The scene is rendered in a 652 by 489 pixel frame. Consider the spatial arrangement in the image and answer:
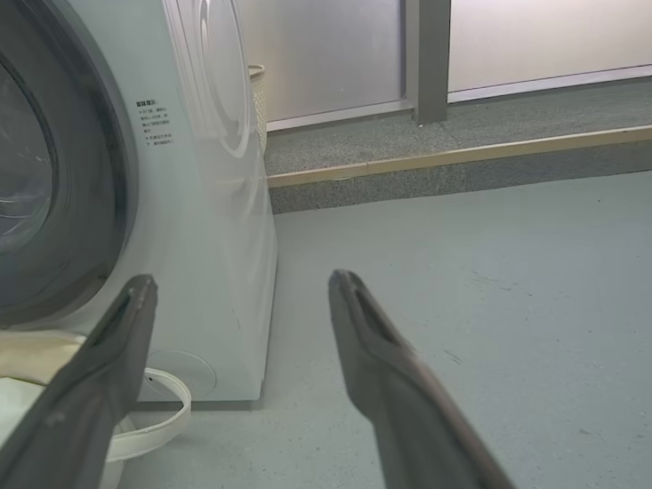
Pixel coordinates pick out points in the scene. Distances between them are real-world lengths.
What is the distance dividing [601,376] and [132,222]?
0.706m

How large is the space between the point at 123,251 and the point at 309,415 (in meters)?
0.384

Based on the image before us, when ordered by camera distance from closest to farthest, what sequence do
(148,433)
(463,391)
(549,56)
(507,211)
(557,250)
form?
1. (148,433)
2. (463,391)
3. (557,250)
4. (507,211)
5. (549,56)

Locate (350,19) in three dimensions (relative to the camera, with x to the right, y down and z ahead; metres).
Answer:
(0.072, -0.686, 1.332)

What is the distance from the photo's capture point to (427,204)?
120.9cm

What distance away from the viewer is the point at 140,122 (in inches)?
16.65

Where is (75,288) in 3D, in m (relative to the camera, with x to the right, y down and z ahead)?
(-0.301, 0.055, 0.485)

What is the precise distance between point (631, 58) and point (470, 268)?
101.8 cm

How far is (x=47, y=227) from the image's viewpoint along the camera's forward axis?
1.532ft

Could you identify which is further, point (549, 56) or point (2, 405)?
point (549, 56)

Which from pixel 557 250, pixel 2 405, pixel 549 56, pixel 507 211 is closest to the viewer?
pixel 2 405

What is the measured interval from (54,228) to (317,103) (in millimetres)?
1127

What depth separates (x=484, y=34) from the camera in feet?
4.534

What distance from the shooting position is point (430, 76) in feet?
4.356

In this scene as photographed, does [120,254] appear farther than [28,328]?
No

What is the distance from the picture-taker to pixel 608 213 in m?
1.116

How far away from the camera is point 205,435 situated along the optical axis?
648 millimetres

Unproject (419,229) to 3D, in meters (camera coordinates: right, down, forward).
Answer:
(0.218, -0.035, 1.111)

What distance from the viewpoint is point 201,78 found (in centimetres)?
47.1

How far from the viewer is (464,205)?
1.189 m

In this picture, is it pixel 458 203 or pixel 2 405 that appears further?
pixel 458 203

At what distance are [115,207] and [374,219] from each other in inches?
31.82

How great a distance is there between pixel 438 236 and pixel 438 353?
0.363 m
